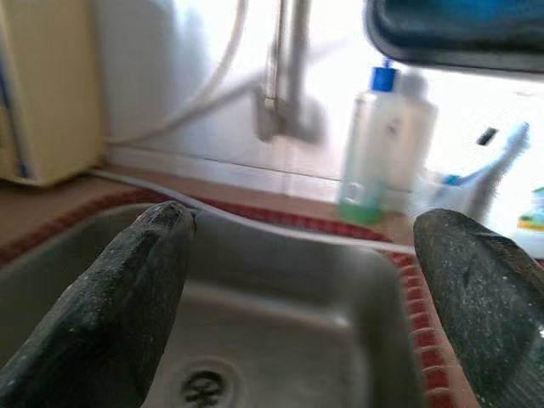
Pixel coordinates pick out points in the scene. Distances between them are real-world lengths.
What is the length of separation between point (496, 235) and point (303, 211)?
421 mm

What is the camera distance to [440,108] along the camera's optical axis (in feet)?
1.492

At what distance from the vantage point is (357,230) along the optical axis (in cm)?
46.2

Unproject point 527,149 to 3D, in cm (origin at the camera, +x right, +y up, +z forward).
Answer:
(29.7, 5.7, 39.3)

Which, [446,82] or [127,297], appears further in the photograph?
[446,82]

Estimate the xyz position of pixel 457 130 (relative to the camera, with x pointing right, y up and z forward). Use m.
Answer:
(0.252, 0.092, 0.459)

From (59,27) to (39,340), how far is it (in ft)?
1.665

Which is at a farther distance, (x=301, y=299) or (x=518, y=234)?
(x=301, y=299)

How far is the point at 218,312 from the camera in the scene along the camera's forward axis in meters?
0.507

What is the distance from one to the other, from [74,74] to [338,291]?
0.475 metres

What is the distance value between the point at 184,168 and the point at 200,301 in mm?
216

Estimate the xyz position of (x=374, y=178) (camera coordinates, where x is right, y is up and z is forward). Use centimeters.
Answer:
(13.5, 2.7, 44.7)

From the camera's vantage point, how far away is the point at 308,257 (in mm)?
464

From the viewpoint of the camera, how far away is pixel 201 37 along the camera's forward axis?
48.7 cm

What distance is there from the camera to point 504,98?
0.398 m

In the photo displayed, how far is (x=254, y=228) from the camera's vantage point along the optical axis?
461mm

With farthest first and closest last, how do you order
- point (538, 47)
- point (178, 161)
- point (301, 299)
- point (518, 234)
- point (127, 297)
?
point (178, 161), point (301, 299), point (518, 234), point (538, 47), point (127, 297)

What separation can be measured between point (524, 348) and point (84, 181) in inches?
22.04

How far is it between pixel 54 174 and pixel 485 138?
20.80 inches

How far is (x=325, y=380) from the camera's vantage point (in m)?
0.425

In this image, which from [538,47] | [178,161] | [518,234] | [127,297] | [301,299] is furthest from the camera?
[178,161]

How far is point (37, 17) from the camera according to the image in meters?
0.397
